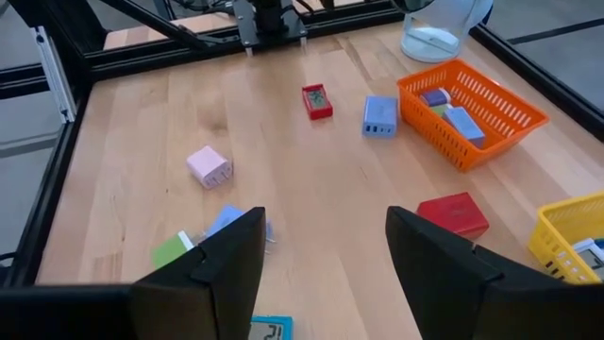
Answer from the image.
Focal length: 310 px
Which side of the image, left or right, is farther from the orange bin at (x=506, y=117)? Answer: left
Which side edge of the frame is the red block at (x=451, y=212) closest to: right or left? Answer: right
